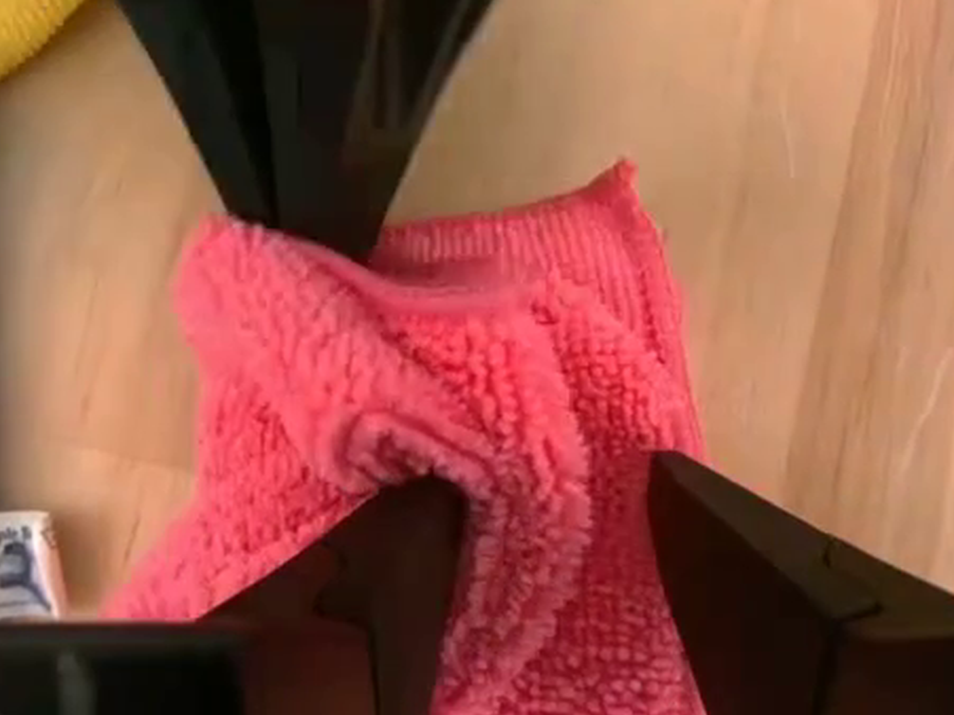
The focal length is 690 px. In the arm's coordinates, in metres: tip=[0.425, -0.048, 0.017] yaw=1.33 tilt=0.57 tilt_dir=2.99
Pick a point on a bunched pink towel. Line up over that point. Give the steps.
Bunched pink towel: at (464, 428)
Going straight down, the gripper lands at: (568, 475)
Offset right in the image ≈ -0.016 m
Offset up in the image ≈ 0.007 m
Image right, in the arm's axes = (cos(yaw), sin(yaw)) = (cos(1.33), sin(1.33)) = (0.238, 0.971)
Image up, in the arm's axes = (-sin(yaw), cos(yaw)) = (-0.971, 0.238)
Move = offset right · image right + offset up · image up = -0.016 · (0.238, 0.971) + 0.007 · (-0.971, 0.238) = (-0.011, -0.014) m
New position = tip + move = (0.425, -0.048) + (-0.011, -0.014) = (0.414, -0.062) m
Length of the move = √((-0.011)² + (-0.014)²) = 0.018 m
Already lined up (within 0.02 m)? 0.018 < 0.02, so yes
